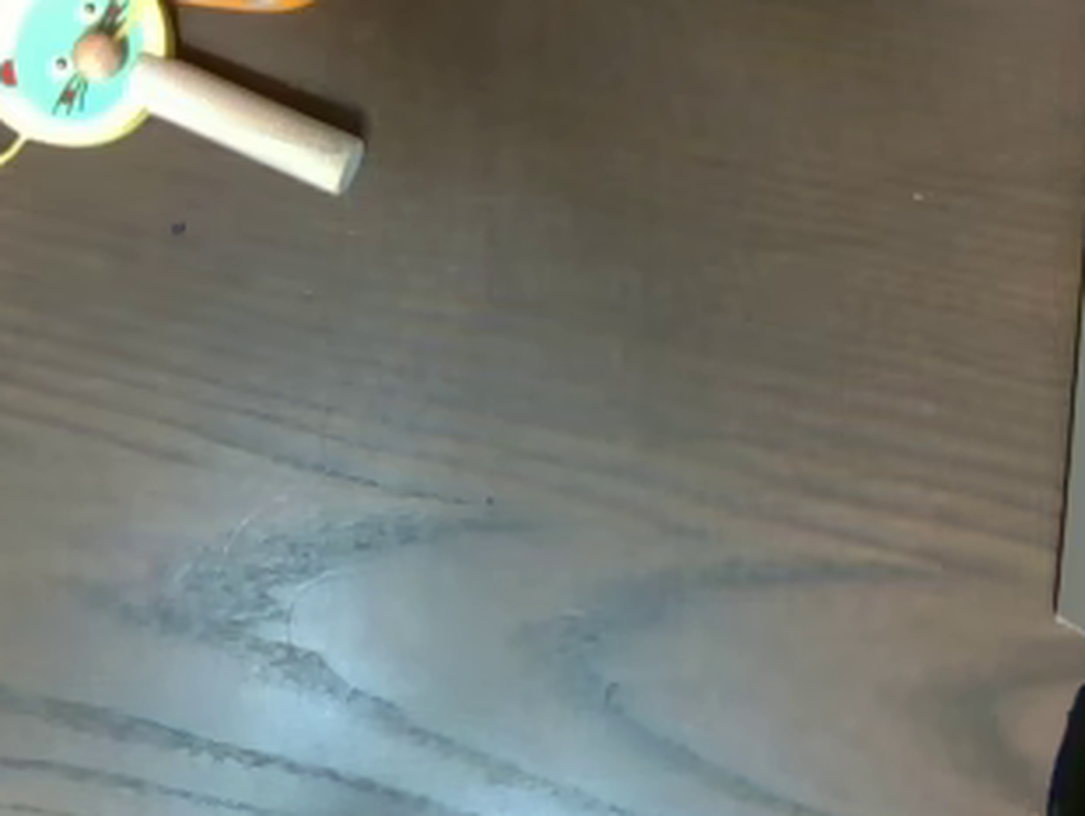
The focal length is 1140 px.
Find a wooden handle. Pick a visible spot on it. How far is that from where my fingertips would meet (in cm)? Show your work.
Where the fingertips would meet: pixel (491, 741), depth ≈ 9.5 cm
Wooden handle: pixel (208, 106), depth ≈ 27.7 cm
Forward = object depth - fingertip depth = 27.7 - 9.5 = 18.2 cm
Right of the fingertips ≈ -7.1 cm
Down from the fingertips ≈ -9.0 cm
Straight-line distance = sqrt(forward^2 + right^2 + down^2) = sqrt(18.2^2 + (-7.1)^2 + (-9.0)^2) = 21.5 cm
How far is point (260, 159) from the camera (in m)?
0.281
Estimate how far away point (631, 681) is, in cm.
30.7
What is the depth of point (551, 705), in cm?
30.6
